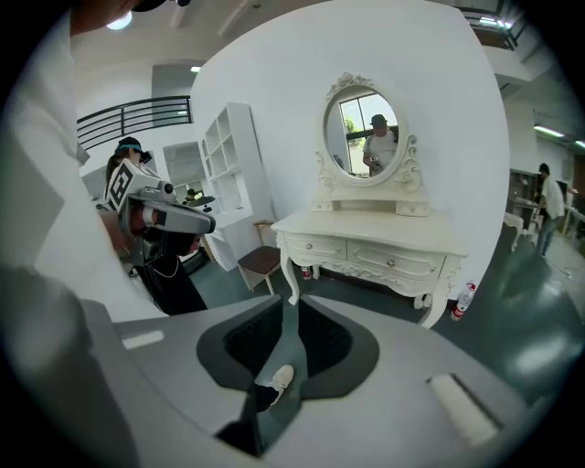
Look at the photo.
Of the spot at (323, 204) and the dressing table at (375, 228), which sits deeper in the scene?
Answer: The spot at (323, 204).
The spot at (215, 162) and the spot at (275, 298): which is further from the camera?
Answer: The spot at (215, 162).
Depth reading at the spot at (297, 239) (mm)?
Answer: About 794 millimeters.
